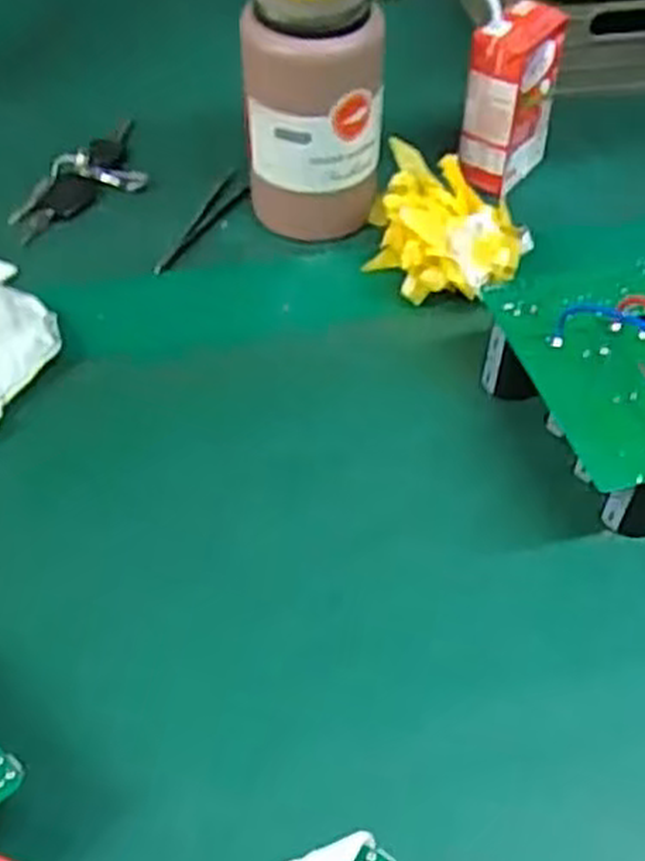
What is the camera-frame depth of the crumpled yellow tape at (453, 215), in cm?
60.4
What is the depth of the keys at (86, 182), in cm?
67.1
